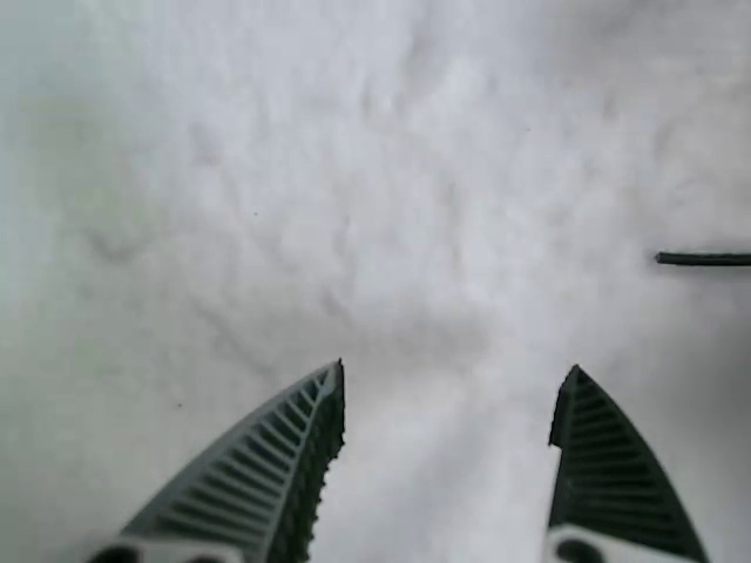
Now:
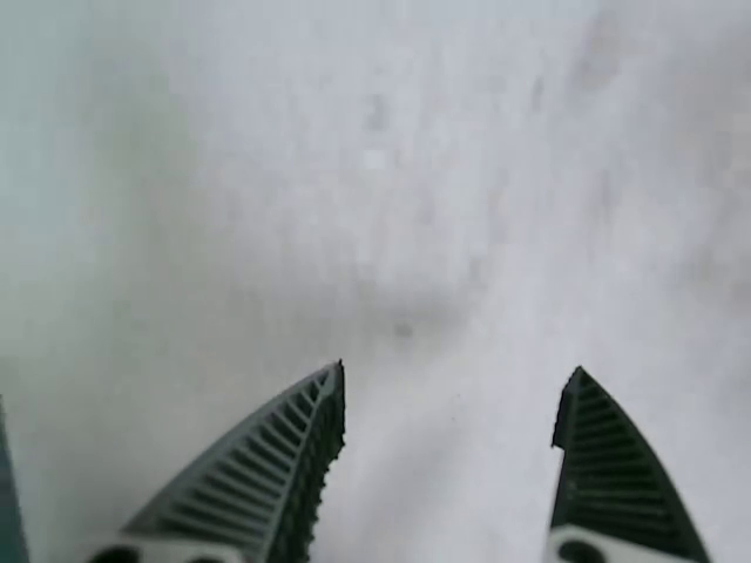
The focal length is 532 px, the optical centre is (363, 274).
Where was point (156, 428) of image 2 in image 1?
[37, 505]
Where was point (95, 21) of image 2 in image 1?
out of view
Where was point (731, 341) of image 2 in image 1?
[612, 336]
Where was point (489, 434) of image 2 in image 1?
[380, 465]
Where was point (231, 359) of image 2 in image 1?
[101, 424]
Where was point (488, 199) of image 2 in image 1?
[343, 219]
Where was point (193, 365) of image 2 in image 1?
[62, 435]
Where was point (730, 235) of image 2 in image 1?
[595, 225]
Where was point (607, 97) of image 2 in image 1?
[448, 95]
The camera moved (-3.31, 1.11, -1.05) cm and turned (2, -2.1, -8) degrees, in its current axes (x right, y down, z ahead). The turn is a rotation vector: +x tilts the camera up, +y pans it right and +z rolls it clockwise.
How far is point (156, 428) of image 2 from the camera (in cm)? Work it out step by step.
In image 1: (37, 505)
Lens distortion: small
Corrected for the turn = (37, 505) rotated by (-2, 2.1, 8) degrees = (29, 476)
Parallax in x = 29 - 156 = -127 px
Pixels from centre = 29 - 363 = -334 px
Depth = (focal length · move right - pixels from centre · move ahead) / parallax = (532 · (-3.31) - (-334) · (-1.05)) / (-127) = (-1760.92 - 350.7) / (-127) = -2111.62 / (-127) = 16.6 cm
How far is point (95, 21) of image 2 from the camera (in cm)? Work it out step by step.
In image 1: out of view, so can't triangulate
Depth ≈ 16.3 cm
